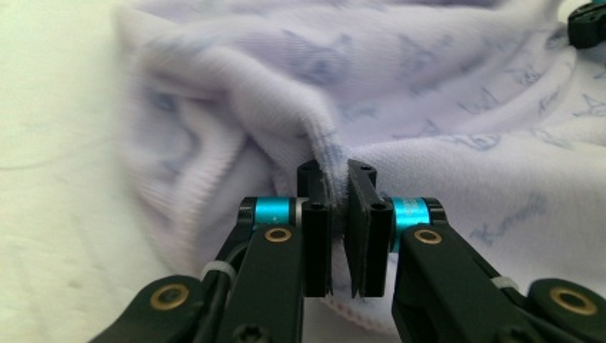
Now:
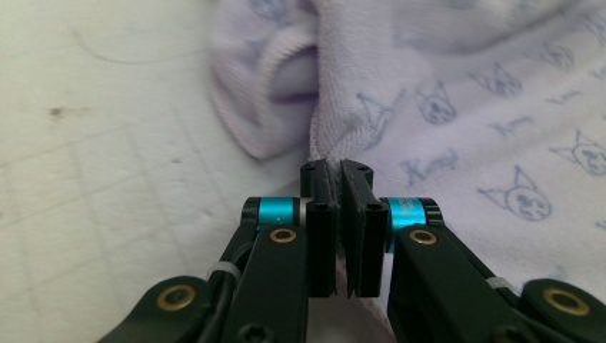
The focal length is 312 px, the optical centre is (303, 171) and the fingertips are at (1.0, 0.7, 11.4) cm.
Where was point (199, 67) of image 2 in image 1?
[107, 160]
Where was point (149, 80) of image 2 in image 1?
[45, 185]
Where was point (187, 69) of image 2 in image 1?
[92, 163]
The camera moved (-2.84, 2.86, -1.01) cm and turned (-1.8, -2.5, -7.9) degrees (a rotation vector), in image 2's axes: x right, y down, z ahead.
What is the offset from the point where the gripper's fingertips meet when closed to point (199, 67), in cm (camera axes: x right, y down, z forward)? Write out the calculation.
In image 1: (107, 160)
Lens distortion: small
Without the rotation = (107, 160) rotated by (1.8, 2.5, 7.9) degrees = (129, 125)
Parallax in x = 129 - 199 = -70 px
Pixels from centre = 129 - 303 = -174 px
Depth = (focal length * move right - pixels from centre * move ahead) / parallax = (312 * (-2.84) - (-174) * (-1.01)) / (-70) = (-886.08 - 175.74) / (-70) = -1061.82 / (-70) = 15.2 cm
Right of the camera = (x - centre x) * depth / focal length = (199 - 303) * 15.2 / 312 = -5.1 cm
Down from the camera = (y - centre y) * depth / focal length = (67 - 171) * 15.2 / 312 = -5.1 cm
From the fingertips = (right, down, depth) - fingertips = (-5.1, -5.1, 15.2) - (1.0, 0.7, 11.4) = (-6.1, -5.8, 3.8) cm
Between the fingers? no
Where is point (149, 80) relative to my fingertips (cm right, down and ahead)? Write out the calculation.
In image 1: (45, 185)
Lens distortion: small
Without the rotation = (45, 185) rotated by (1.8, 2.5, 7.9) degrees = (68, 141)
Parallax in x = 68 - 149 = -81 px
Pixels from centre = 68 - 303 = -235 px
Depth = (focal length * move right - pixels from centre * move ahead) / parallax = (312 * (-2.84) - (-235) * (-1.01)) / (-81) = (-886.08 - 237.35) / (-81) = -1123.43 / (-81) = 13.9 cm
Right of the camera = (x - centre x) * depth / focal length = (149 - 303) * 13.9 / 312 = -6.9 cm
Down from the camera = (y - centre y) * depth / focal length = (80 - 171) * 13.9 / 312 = -4.1 cm
From the fingertips = (right, down, depth) - fingertips = (-6.9, -4.1, 13.9) - (1.0, 0.7, 11.4) = (-7.9, -4.8, 2.5) cm
Between the fingers? no
